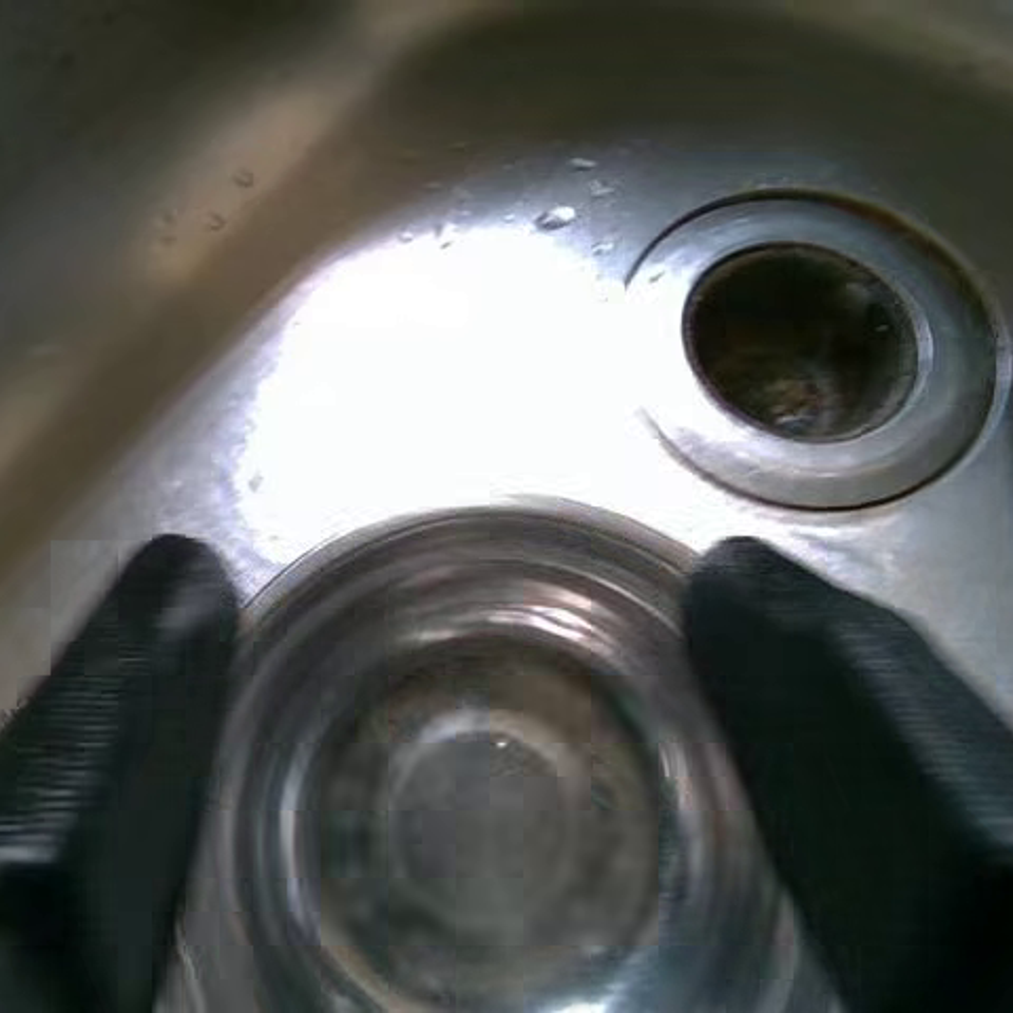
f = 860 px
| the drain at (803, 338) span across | 89 mm |
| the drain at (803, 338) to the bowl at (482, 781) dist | 155 mm |
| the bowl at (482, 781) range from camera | 174 mm |
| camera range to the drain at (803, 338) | 240 mm |
